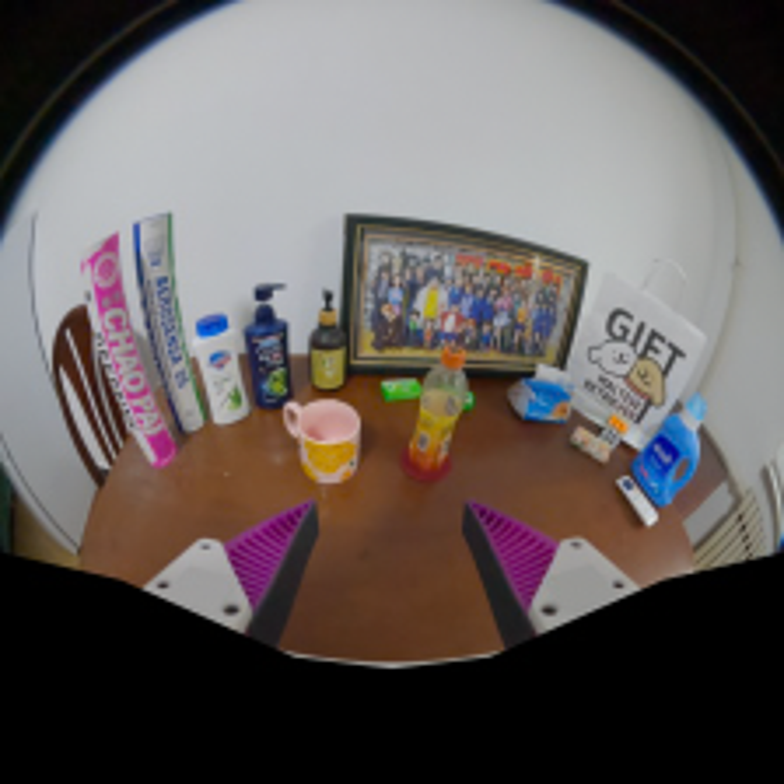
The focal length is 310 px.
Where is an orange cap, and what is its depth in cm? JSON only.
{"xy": [453, 358], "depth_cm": 37.2}
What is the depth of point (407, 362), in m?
0.709
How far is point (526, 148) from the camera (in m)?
0.498
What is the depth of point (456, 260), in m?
0.623
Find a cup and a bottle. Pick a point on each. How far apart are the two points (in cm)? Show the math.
Cup: at (323, 432), depth ≈ 49.7 cm
Bottle: at (264, 337), depth ≈ 48.1 cm
Gap in the image plane ≈ 18.9 cm
Depth gap = 49.7 - 48.1 = 1.6 cm
Total distance = √(gap in the image plane² + depth gap²) = √(18.9² + 1.6²) = 19.0 cm
